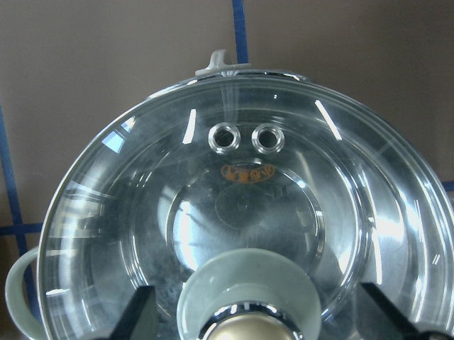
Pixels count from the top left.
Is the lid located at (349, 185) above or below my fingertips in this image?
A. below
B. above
B.
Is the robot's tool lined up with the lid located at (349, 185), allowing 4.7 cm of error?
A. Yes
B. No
B.
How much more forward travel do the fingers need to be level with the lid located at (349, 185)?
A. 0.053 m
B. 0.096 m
B.
